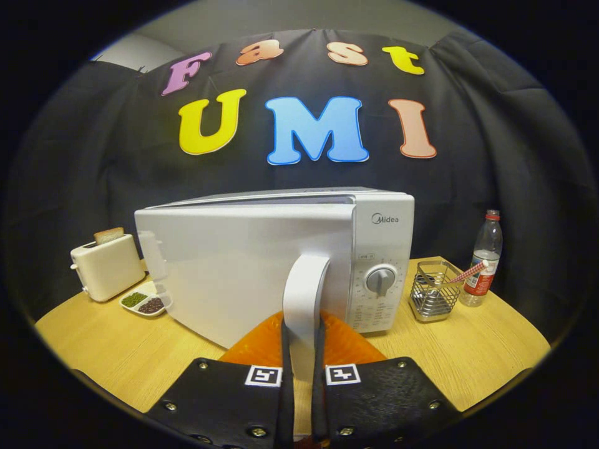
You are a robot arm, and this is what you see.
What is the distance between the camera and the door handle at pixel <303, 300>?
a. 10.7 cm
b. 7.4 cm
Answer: a
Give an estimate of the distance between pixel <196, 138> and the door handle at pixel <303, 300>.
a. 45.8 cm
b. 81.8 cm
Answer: b
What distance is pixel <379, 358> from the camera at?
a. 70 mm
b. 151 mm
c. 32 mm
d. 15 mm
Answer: a
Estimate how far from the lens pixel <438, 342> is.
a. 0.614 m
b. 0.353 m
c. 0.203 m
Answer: c
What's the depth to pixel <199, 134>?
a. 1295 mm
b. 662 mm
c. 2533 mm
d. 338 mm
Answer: b
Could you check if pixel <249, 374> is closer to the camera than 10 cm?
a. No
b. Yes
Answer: b
